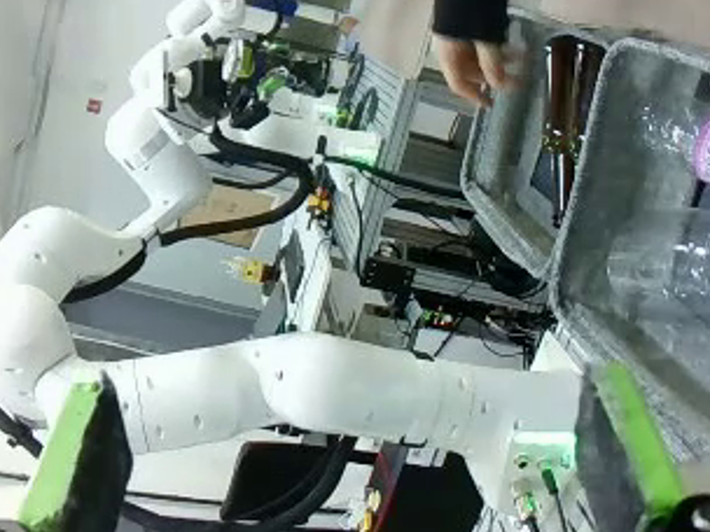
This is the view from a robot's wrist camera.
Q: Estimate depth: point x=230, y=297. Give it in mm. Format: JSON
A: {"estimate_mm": 5972}
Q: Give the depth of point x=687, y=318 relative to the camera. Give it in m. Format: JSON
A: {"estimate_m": 0.609}
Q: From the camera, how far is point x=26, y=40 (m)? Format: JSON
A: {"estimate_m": 4.809}
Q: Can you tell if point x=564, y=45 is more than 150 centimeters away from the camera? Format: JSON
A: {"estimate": false}
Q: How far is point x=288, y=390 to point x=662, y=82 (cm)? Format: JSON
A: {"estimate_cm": 52.7}
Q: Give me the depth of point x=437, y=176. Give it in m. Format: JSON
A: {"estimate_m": 2.478}
